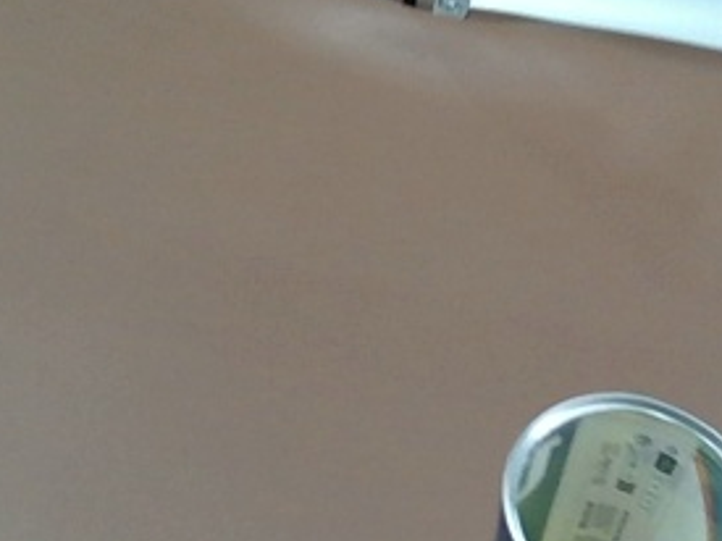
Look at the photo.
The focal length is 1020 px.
Determine whether pixel (56, 437) is positioned farther from the camera than pixel (206, 135).
Answer: No
Is pixel (628, 224) less than 0.4 metres out from the lens?
Answer: No
Q: distance between pixel (56, 387) and pixel (56, 437)? Give it in meters.
Answer: 0.032
quick q: pixel (250, 450) farther from cam than pixel (403, 80)?
Answer: No
Could you figure out which of pixel (56, 387) and pixel (145, 48) is farther away?
Answer: pixel (145, 48)
Using depth, how far is pixel (145, 48) from pixel (250, 450)? Give it in meters.
Answer: 0.353
